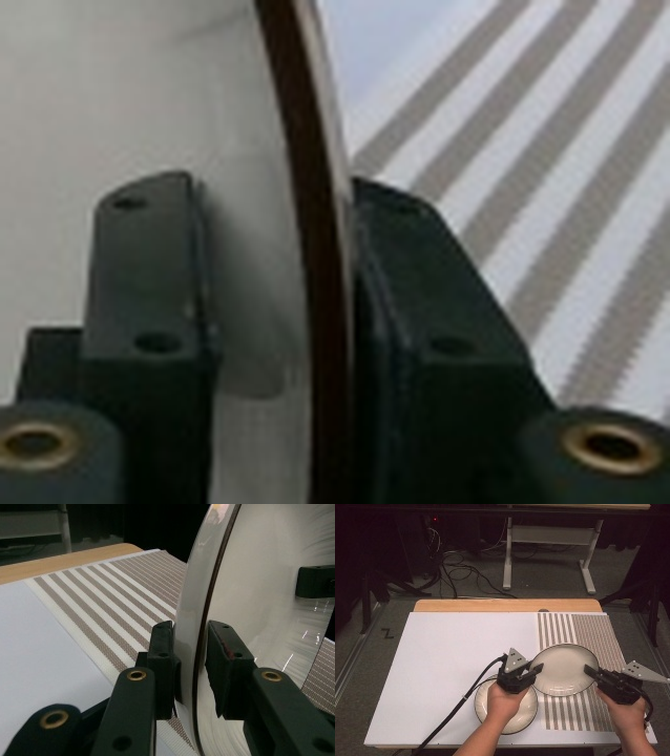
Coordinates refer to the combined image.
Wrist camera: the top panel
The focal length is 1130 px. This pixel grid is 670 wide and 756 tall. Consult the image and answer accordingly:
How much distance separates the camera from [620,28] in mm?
401

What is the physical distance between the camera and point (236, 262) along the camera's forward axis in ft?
0.333

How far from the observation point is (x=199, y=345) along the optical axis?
0.249 ft

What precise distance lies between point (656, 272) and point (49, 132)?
0.211 m

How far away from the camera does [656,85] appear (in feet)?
1.218

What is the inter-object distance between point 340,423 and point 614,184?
26.3 cm

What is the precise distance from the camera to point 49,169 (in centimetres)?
12.5

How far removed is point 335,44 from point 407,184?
0.092 meters

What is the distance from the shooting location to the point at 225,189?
102 millimetres

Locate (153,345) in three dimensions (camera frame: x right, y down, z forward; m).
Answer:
(-0.013, 0.006, 0.077)

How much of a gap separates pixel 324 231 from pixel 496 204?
252 millimetres

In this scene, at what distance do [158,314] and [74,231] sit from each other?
0.049m

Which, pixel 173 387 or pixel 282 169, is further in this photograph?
pixel 282 169

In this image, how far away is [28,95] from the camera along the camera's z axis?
12.5 centimetres

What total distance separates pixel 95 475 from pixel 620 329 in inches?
9.31

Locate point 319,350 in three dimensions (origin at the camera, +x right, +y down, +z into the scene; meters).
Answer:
(-0.001, 0.007, 0.082)

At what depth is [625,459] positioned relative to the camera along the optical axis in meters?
0.072

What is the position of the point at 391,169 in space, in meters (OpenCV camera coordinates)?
(0.016, -0.025, 0.346)

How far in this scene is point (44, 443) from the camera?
70 mm
